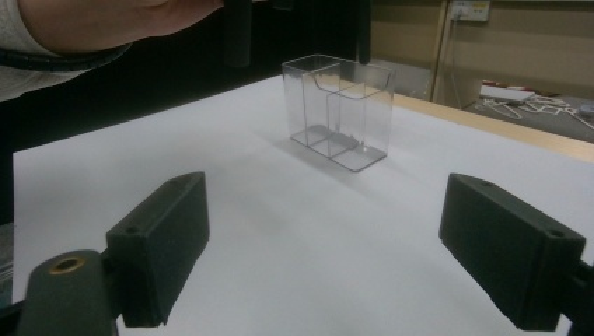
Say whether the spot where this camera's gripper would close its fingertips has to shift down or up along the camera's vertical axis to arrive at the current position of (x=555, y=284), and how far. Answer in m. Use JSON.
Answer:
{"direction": "down", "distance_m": 0.019}

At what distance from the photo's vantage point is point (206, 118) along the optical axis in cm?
50.8

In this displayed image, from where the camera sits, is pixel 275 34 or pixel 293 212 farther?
pixel 275 34

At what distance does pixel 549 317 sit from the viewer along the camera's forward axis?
0.070 metres

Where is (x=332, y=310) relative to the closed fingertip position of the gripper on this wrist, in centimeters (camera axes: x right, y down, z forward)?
(1.6, 9.1, 9.6)

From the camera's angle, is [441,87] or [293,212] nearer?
[293,212]

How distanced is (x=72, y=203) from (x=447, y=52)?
1715 mm

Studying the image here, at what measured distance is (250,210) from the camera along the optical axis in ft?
0.991

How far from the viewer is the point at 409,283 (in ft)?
0.725

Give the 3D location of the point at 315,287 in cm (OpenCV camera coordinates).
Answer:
(1.4, 8.8, 22.4)

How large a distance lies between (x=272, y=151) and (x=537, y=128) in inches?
78.31

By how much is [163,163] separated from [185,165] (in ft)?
0.114

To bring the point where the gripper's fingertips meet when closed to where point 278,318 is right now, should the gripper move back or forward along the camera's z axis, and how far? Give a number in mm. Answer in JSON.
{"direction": "forward", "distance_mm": 94}

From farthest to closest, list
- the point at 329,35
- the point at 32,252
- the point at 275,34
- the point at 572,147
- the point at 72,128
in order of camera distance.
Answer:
the point at 329,35, the point at 275,34, the point at 72,128, the point at 572,147, the point at 32,252

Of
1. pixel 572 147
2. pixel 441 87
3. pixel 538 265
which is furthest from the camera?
pixel 441 87

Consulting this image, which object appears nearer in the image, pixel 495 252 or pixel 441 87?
pixel 495 252

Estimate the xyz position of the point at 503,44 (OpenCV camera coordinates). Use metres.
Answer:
(0.945, -0.566, 1.379)

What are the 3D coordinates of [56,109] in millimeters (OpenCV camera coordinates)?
(-567, -137, 715)

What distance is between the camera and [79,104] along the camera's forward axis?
704mm

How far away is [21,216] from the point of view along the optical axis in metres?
0.320

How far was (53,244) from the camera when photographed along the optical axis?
28.1 centimetres

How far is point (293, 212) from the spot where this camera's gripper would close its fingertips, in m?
0.187

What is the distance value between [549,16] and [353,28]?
0.787m

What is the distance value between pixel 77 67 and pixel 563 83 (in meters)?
1.712

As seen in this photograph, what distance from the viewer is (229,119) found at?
498mm

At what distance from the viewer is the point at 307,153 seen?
38.8cm

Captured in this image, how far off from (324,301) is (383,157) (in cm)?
20.1
